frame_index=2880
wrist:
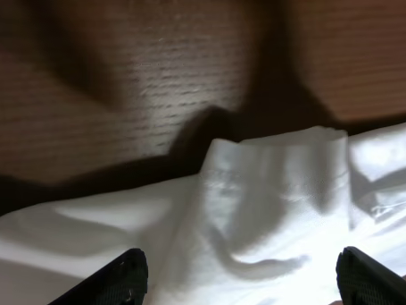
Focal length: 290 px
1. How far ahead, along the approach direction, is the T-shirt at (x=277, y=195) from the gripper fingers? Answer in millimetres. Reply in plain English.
In the gripper's forward direction, the gap from the tips to the T-shirt at (x=277, y=195) measures 40 millimetres.
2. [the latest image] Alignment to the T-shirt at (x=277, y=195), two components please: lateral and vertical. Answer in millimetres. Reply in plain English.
To aim the arm at the T-shirt at (x=277, y=195), jog it 17 millimetres to the right and 0 millimetres up.
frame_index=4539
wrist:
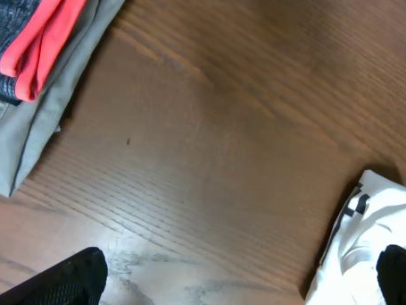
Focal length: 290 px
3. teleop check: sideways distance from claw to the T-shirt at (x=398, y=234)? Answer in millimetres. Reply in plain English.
The sideways correction needed to align the end effector with the T-shirt at (x=398, y=234) is 162 millimetres to the right.
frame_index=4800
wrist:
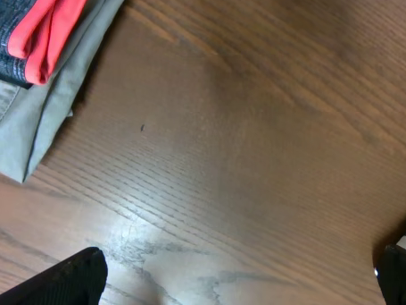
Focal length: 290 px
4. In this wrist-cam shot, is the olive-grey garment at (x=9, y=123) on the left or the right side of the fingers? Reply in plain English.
In this image, the olive-grey garment at (x=9, y=123) sits on the gripper's left.
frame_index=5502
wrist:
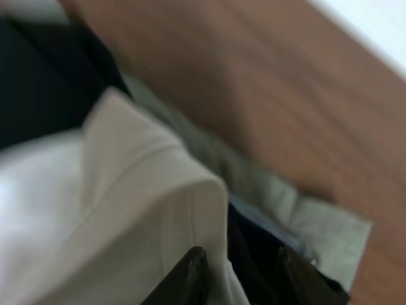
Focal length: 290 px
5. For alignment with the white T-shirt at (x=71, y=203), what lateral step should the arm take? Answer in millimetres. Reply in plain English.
Seen from the wrist camera, the white T-shirt at (x=71, y=203) is offset from the fingertips by 87 millimetres to the left.
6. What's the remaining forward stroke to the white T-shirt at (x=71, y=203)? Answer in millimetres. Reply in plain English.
Only counting the approach direction, the white T-shirt at (x=71, y=203) is forward of the fingertip plane by 51 millimetres.
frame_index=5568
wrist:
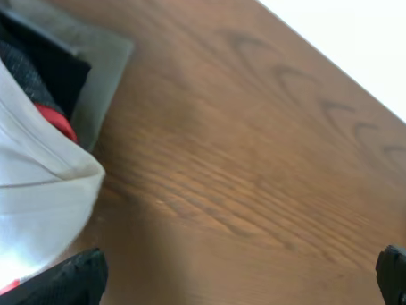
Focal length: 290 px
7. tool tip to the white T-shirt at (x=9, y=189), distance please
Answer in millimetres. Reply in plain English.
From the fingertips, the distance to the white T-shirt at (x=9, y=189) comes to 154 millimetres.
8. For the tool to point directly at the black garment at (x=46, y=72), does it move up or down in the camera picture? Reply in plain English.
To aim directly at the black garment at (x=46, y=72), the end effector must shift, in its own camera frame, up.
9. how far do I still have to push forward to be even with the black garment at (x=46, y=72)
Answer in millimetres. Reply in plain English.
The approach depth from the fingertips to the black garment at (x=46, y=72) is about 151 millimetres.
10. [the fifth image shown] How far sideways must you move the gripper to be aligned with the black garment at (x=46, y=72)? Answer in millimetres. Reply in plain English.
Seen from the wrist camera, the black garment at (x=46, y=72) is offset from the fingertips by 147 millimetres to the left.
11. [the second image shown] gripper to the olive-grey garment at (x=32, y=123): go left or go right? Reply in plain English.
To center on the olive-grey garment at (x=32, y=123), the arm must translate left.
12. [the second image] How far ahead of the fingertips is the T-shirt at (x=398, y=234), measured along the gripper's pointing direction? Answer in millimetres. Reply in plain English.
In the gripper's forward direction, the gap from the tips to the T-shirt at (x=398, y=234) measures 163 millimetres.
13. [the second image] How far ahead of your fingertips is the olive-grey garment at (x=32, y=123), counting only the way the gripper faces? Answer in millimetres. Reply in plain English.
Only counting the approach direction, the olive-grey garment at (x=32, y=123) is forward of the fingertip plane by 170 millimetres.
